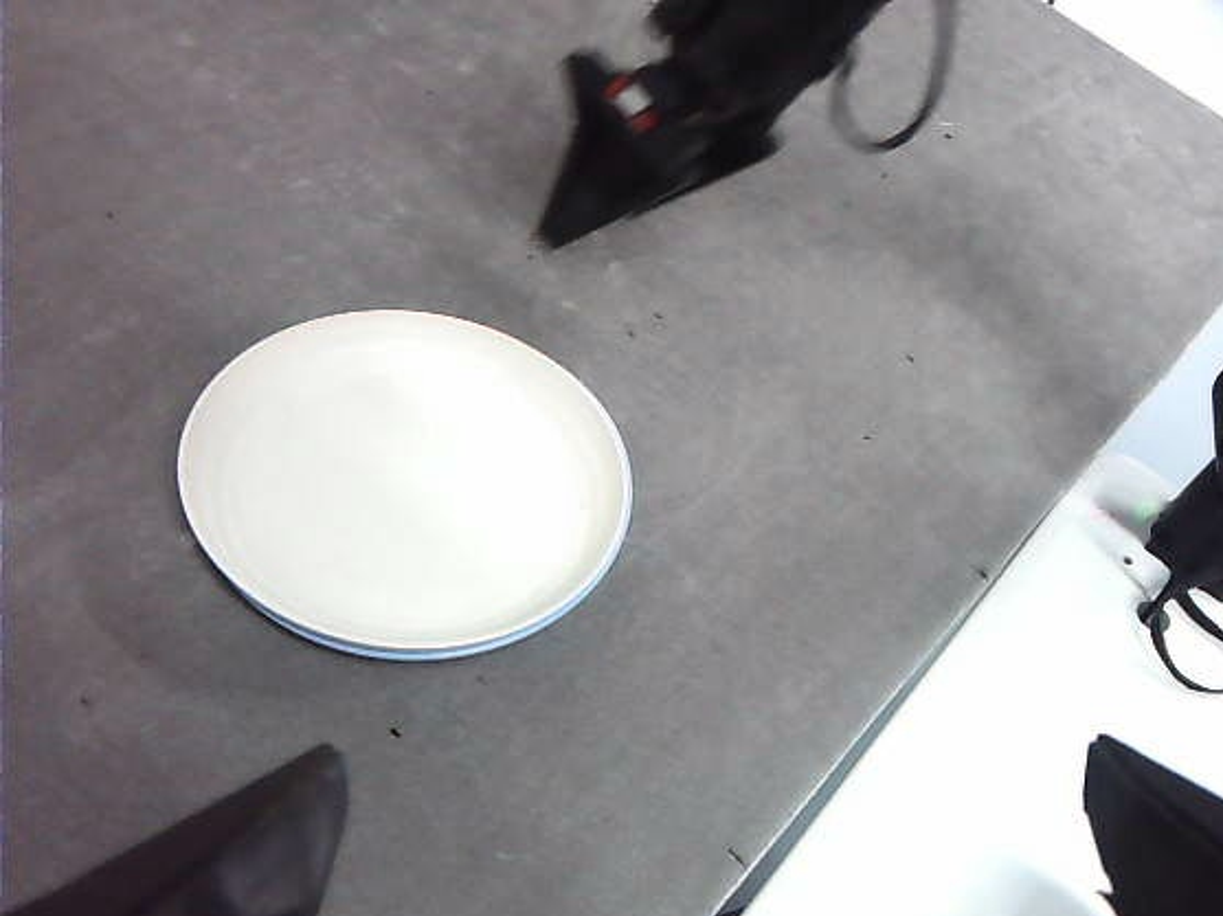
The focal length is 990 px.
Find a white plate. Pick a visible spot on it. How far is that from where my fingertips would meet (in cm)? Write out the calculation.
Where the fingertips would meet: pixel (727, 768), depth: about 12.3 cm
White plate: pixel (402, 482), depth: about 50.1 cm
Forward = object depth - fingertip depth = 50.1 - 12.3 = 37.8 cm
Right of the fingertips: about -16.0 cm
Down from the fingertips: about -5.3 cm
Straight-line distance = sqrt(forward^2 + right^2 + down^2) = sqrt(37.8^2 + (-16.0)^2 + (-5.3)^2) = 41.4 cm
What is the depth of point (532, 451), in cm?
52.3
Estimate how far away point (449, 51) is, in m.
0.710
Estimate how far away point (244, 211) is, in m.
0.584
